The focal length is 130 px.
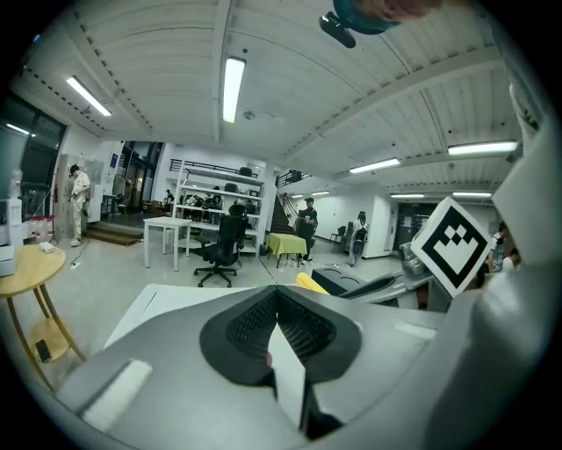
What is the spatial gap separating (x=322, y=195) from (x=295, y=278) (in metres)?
4.929

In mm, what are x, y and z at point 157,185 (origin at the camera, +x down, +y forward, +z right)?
(-1637, 4575, -5241)

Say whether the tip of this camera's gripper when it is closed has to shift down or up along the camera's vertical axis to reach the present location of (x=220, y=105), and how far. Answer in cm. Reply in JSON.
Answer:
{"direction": "up", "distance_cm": 200.6}

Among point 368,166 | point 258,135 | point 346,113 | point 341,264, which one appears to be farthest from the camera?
point 341,264

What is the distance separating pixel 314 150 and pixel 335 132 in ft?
3.000

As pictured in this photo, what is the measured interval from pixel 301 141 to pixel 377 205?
11.546ft

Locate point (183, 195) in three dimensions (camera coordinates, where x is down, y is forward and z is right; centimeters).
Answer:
(-64.4, 281.1, -224.3)

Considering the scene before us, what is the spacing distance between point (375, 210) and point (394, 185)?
130.7 cm

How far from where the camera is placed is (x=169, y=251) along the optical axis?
2320 mm

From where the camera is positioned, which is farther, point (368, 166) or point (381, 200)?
point (381, 200)

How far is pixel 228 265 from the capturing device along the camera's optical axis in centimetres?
168.3

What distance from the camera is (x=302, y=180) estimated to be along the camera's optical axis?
5.899 m

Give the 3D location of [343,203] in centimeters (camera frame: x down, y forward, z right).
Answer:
(-77.8, 515.6, 282.2)

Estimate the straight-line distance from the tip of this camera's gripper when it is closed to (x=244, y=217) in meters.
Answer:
1.708

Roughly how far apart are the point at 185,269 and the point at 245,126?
299.8cm

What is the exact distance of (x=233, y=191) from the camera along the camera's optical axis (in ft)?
9.494

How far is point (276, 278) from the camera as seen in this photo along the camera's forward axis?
2.213 meters

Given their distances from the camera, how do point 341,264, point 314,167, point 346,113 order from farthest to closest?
point 314,167 > point 341,264 > point 346,113

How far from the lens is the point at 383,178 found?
358.5 centimetres

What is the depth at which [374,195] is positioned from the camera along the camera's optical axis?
396.5 centimetres

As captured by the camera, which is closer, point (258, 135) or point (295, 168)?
point (258, 135)

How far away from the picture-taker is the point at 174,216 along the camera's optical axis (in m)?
2.345

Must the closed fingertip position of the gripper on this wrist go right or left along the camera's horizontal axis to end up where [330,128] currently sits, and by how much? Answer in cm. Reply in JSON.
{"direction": "right", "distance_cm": 92.8}

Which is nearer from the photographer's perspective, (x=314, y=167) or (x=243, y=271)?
(x=243, y=271)

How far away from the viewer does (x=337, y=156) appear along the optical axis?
3.084 meters

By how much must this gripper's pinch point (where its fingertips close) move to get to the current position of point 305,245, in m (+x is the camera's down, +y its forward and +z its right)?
(0.457, 2.676, 0.612)

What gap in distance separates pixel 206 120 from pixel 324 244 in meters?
5.733
